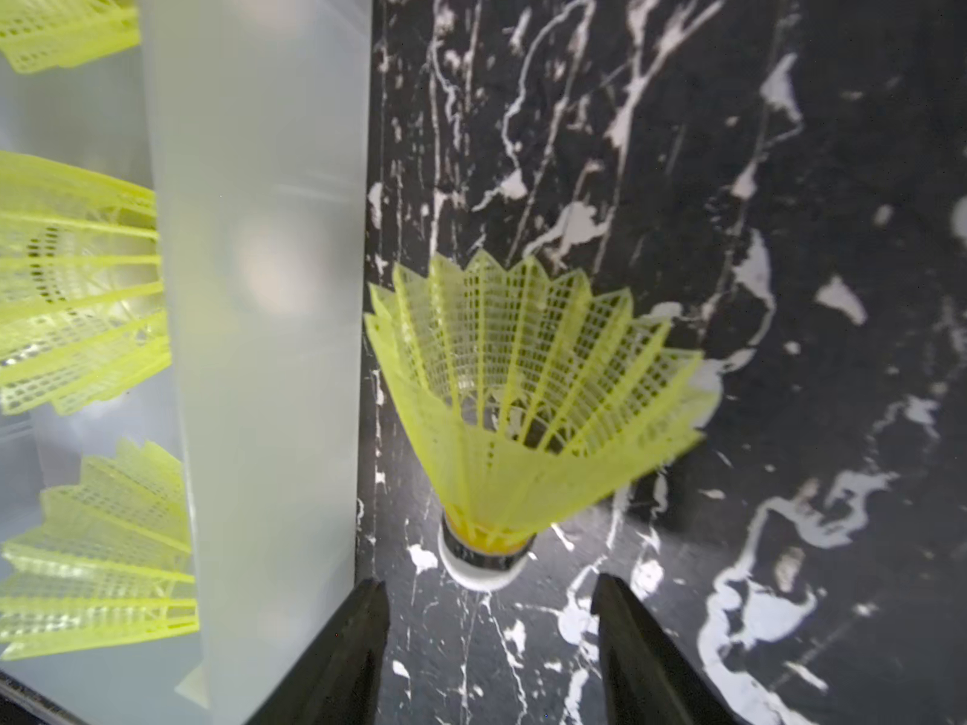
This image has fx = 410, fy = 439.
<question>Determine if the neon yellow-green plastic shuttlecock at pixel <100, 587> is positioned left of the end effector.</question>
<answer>yes</answer>
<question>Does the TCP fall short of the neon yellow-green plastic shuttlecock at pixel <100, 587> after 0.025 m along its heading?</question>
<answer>no</answer>
